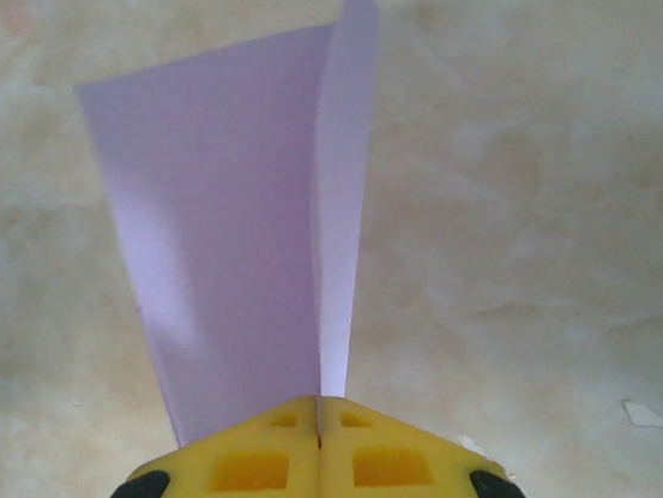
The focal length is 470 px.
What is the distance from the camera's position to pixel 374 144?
0.606 feet

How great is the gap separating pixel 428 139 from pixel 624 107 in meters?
0.064

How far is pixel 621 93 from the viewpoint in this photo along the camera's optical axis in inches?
6.19

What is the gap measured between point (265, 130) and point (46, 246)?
0.447ft

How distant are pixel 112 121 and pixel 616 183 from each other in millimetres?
223

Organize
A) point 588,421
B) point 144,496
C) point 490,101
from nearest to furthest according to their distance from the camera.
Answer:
1. point 144,496
2. point 588,421
3. point 490,101

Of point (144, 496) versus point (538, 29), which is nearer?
point (144, 496)

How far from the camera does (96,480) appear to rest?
213 mm

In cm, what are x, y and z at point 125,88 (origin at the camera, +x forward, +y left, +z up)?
(23.4, 10.5, 8.2)

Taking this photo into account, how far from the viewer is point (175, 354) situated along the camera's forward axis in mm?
207

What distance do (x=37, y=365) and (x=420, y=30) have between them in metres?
0.239

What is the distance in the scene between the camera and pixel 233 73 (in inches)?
8.36

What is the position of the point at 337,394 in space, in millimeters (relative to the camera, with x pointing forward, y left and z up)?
(179, -2, -55)

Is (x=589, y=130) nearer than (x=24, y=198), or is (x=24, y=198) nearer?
(x=589, y=130)

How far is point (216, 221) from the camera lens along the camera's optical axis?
0.682ft

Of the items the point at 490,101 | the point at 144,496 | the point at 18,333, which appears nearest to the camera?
the point at 144,496

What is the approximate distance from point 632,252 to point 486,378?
6.1 centimetres

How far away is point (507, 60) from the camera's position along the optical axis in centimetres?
17.1

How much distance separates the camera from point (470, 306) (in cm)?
16.6

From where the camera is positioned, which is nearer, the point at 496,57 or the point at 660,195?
the point at 660,195

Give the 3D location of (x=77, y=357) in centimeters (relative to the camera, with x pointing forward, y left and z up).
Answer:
(22.5, 12.4, -5.3)

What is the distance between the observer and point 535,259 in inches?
6.33

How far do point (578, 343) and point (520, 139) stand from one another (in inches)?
2.79
